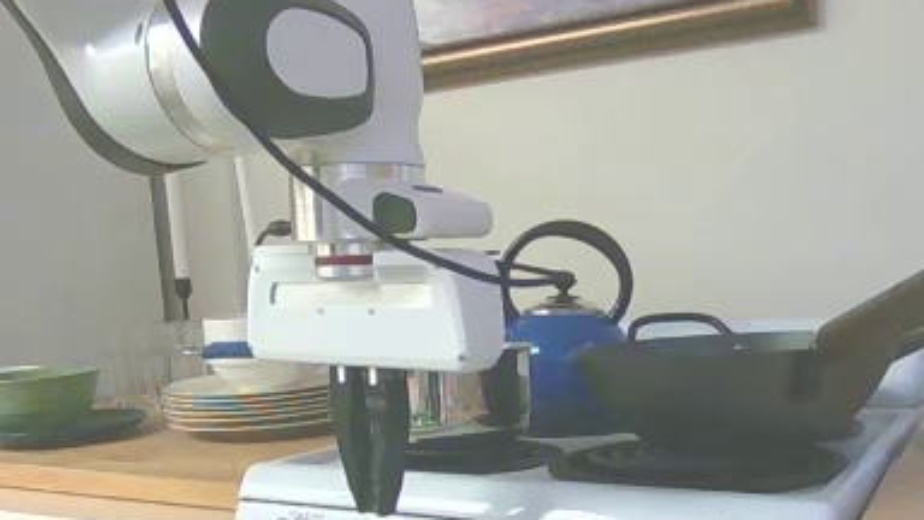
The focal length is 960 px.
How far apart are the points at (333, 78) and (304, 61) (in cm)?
1.9
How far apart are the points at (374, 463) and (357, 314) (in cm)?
9.7
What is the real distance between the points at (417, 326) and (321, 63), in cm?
15.6
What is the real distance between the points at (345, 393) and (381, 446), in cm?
4.4
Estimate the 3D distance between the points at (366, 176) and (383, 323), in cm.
8.9
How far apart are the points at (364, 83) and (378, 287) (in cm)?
12.2
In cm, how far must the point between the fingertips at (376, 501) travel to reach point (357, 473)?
2.5
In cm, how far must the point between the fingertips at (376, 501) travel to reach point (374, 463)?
3.3
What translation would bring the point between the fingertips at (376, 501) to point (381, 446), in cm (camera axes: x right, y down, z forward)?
0.7, -3.8, -2.3
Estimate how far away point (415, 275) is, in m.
0.576
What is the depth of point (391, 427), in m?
0.620
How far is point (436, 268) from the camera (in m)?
0.554
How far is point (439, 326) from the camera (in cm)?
56.6
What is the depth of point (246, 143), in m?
0.517
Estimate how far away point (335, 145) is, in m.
0.565
